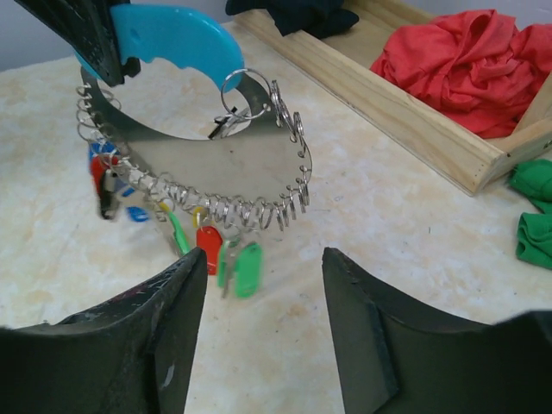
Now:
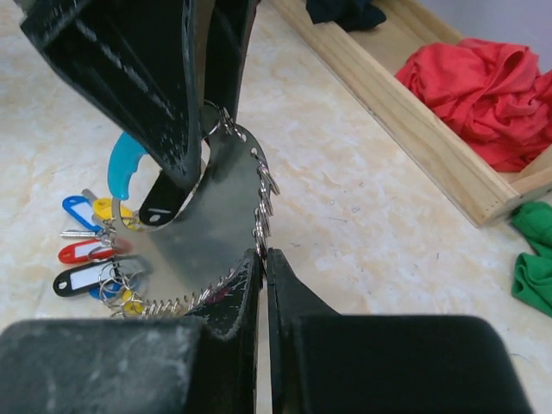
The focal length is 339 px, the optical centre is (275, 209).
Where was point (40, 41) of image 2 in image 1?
moved
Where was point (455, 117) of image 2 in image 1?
[431, 92]
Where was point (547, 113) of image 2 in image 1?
[530, 69]
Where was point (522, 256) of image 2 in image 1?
[522, 216]
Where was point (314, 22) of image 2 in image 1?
[283, 35]
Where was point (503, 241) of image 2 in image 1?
[502, 205]
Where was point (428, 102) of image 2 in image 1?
[400, 83]
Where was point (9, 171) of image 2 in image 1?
[15, 213]
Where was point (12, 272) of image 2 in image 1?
[16, 299]
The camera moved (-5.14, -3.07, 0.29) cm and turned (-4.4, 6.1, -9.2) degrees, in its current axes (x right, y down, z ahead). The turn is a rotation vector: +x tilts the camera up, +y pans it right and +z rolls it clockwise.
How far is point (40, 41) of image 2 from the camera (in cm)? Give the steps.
Same point in image 1: it moved, so can't triangulate
Estimated depth: about 12.1 cm
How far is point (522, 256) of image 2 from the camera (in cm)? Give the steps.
Same point in image 1: (522, 216)
Lens distortion: small
Without the rotation = (522, 216) rotated by (4.4, -6.1, 9.2) degrees = (468, 224)
Shift in x = 468 - 522 = -54 px
Pixels from centre = 468 - 275 = 193 px
Depth = (focal length * move right - pixels from centre * move ahead) / shift = (339 * (-5.14) - 193 * 0.29) / (-54) = (-1742.46 - 55.97) / (-54) = -1798.43 / (-54) = 33.3 cm
